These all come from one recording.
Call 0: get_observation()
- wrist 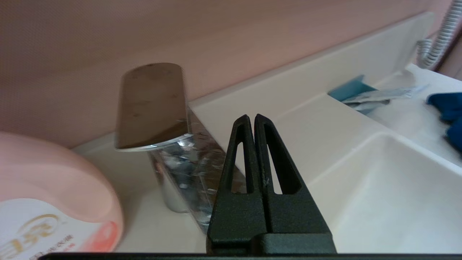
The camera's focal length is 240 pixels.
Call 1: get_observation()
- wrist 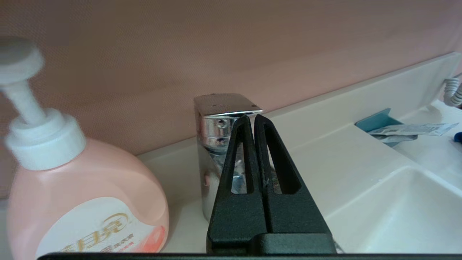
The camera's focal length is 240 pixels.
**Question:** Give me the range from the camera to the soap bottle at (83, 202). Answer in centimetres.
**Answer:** 17.0 cm

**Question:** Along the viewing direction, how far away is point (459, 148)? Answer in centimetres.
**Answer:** 45.8 cm

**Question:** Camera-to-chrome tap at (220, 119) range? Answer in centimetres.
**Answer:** 16.4 cm

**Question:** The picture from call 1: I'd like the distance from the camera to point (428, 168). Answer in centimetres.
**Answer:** 42.7 cm

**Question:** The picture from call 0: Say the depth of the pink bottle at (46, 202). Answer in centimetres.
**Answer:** 16.5 cm

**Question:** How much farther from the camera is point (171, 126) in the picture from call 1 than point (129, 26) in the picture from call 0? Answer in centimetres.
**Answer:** 6.4 cm

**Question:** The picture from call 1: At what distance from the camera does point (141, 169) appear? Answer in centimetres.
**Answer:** 19.8 cm

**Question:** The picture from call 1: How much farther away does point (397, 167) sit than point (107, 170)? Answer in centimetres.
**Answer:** 16.0 cm

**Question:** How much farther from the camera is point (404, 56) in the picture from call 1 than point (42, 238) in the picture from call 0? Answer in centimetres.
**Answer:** 24.7 cm

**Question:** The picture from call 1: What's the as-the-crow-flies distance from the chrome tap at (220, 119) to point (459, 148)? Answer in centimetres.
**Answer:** 54.7 cm

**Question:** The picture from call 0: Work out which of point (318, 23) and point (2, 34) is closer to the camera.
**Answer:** point (2, 34)

